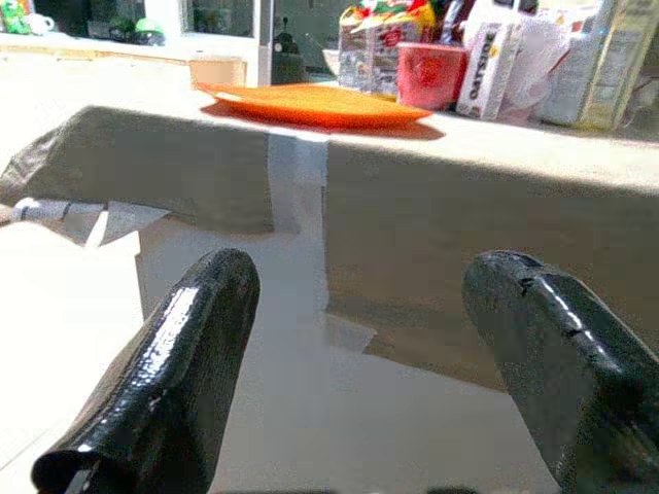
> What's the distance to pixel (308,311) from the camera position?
36.2 cm
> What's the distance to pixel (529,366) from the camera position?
7.7 cm
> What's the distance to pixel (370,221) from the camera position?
30.4 cm
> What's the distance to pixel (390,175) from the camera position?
28.7 cm
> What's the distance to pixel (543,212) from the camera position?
26.2 cm
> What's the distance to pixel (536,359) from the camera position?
7.5 cm
